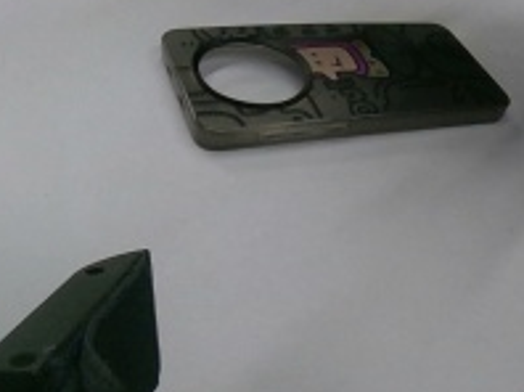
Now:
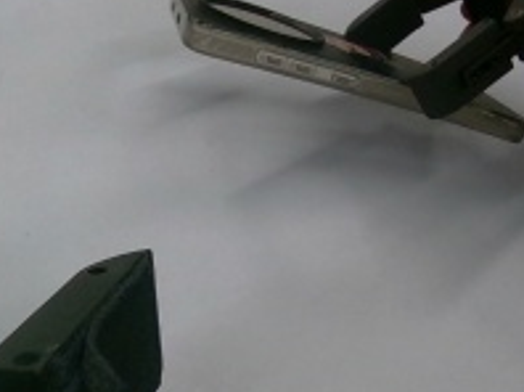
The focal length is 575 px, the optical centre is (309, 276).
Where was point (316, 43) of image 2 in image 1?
moved
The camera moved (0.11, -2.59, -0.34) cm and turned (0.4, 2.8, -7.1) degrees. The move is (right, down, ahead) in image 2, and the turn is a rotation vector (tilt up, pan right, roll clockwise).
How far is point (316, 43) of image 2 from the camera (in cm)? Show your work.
Same point in image 1: it moved, so can't triangulate
Depth by eye ≈ 24.6 cm
